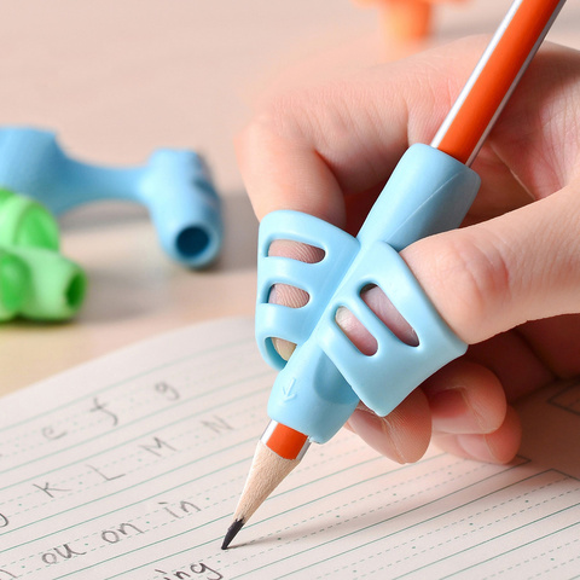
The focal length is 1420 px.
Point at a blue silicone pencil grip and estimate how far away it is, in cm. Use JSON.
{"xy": [341, 285], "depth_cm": 23.7}
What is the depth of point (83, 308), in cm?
33.4
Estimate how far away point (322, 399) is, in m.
0.235
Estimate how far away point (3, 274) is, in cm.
31.7
